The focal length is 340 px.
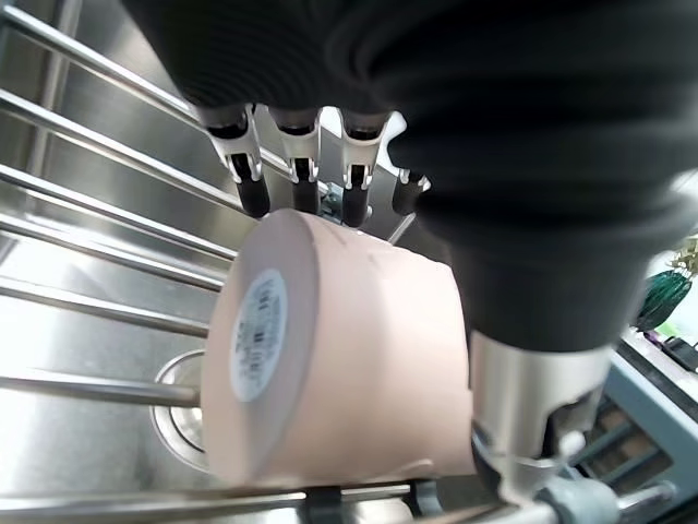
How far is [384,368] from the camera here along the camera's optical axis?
69 millimetres

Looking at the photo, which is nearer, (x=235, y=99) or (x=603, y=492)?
(x=235, y=99)

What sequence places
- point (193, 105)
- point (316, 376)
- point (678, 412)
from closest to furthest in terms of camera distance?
point (316, 376)
point (193, 105)
point (678, 412)

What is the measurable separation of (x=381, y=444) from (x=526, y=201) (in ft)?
0.19

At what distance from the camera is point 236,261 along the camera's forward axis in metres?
0.12

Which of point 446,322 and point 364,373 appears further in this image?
point 446,322

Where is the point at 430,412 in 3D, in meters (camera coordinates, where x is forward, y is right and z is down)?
(0.088, 0.021, 0.034)

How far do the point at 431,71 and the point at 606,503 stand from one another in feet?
0.41

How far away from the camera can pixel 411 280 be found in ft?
0.33

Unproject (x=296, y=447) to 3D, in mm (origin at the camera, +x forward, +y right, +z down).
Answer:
(63, -10, 31)

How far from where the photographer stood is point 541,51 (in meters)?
0.04

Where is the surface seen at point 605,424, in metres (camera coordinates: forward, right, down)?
(0.196, 0.152, 0.083)

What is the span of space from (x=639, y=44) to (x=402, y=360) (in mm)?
61

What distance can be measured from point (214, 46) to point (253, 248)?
54 mm

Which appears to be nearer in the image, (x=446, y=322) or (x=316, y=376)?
(x=316, y=376)

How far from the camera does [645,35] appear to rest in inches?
1.27

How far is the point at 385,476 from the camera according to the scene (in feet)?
0.30

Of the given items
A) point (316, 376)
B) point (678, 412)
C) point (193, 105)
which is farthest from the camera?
point (678, 412)

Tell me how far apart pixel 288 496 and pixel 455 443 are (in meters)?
0.05

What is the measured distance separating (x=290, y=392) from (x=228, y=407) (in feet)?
0.11

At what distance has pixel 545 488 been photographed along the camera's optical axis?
92mm

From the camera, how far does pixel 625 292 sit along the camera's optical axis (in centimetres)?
4.4

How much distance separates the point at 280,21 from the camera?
5.1 centimetres
